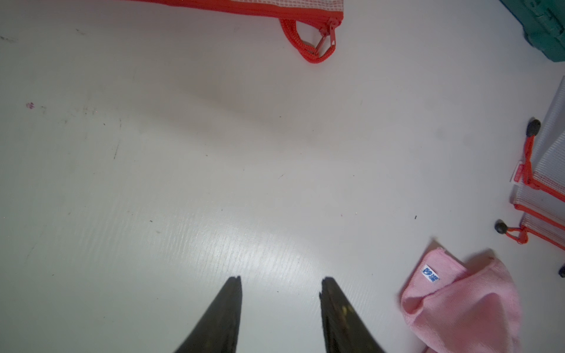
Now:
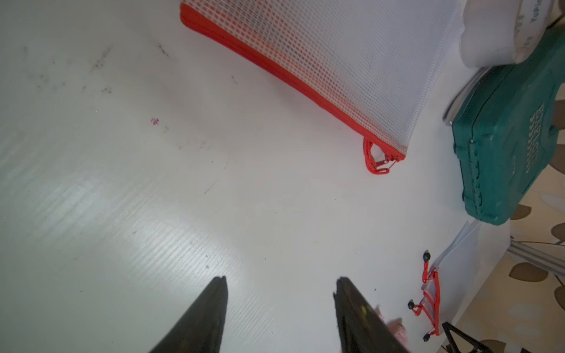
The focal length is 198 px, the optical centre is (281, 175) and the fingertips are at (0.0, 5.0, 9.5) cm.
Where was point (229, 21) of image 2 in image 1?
out of view
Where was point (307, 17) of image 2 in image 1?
out of view
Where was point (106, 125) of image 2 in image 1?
out of view
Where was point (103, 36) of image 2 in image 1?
out of view
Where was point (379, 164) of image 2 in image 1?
[319, 47]
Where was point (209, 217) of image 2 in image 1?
[132, 181]
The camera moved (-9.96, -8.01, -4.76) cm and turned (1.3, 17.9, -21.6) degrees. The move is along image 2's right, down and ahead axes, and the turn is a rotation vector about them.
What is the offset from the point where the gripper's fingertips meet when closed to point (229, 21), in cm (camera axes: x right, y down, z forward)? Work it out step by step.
Match in image 1: out of view, so can't triangulate
Estimated depth ≈ 12.0 cm
Right of the camera ≈ -3.1 cm
Down from the camera ≈ -8.8 cm
From the fingertips = (right, down, depth) - fingertips = (-3.1, -8.8, 12.0) - (0.0, 5.0, 9.5) = (-3.1, -13.8, 2.5) cm
Between the fingers? no
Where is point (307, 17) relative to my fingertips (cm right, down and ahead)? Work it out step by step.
Match in image 1: out of view, so can't triangulate
Estimated depth ≈ 15.0 cm
Right of the camera ≈ 2.0 cm
Down from the camera ≈ -11.3 cm
From the fingertips = (right, down, depth) - fingertips = (2.0, -11.3, 15.0) - (0.0, 5.0, 9.5) = (2.0, -16.3, 5.5) cm
Between the fingers? no
